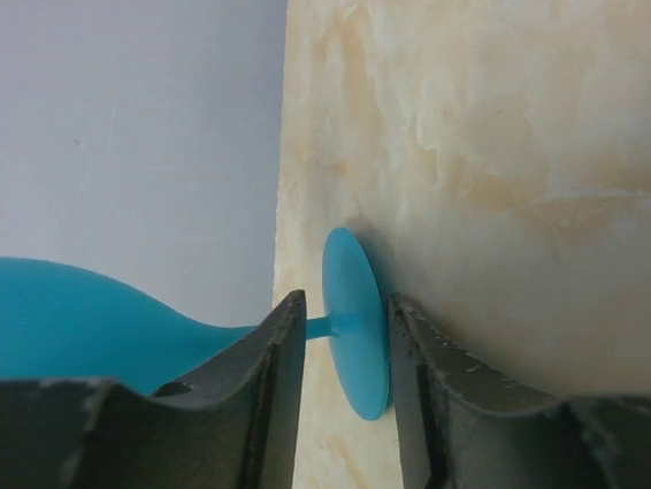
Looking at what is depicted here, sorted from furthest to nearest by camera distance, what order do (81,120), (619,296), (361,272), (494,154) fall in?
(81,120), (361,272), (494,154), (619,296)

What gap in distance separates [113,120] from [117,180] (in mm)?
41

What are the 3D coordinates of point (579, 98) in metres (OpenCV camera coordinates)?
(0.047, -0.027, 0.080)

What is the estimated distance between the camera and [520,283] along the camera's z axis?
96 mm

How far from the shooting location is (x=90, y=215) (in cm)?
32.6

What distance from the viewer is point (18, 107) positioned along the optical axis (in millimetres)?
288

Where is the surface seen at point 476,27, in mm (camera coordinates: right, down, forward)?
(37, -53, 107)

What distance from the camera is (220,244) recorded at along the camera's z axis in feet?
1.20

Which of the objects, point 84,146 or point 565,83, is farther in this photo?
point 84,146

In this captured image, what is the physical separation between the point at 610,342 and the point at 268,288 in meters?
0.33

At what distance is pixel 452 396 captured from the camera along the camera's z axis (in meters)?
0.07

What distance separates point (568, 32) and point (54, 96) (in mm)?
307

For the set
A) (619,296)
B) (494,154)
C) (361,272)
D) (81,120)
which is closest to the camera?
(619,296)

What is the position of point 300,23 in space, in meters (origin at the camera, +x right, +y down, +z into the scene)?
(-0.013, -0.117, 0.238)

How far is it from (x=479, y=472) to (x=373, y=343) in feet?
0.33

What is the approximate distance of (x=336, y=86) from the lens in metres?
0.20

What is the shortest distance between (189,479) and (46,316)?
0.406 ft

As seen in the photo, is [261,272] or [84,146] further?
[261,272]

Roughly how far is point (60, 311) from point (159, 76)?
20.4 centimetres

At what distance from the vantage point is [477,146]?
0.11m

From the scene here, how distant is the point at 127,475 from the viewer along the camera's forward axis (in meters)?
0.04

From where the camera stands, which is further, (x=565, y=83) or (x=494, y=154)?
(x=494, y=154)

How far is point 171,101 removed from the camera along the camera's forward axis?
31.4 cm
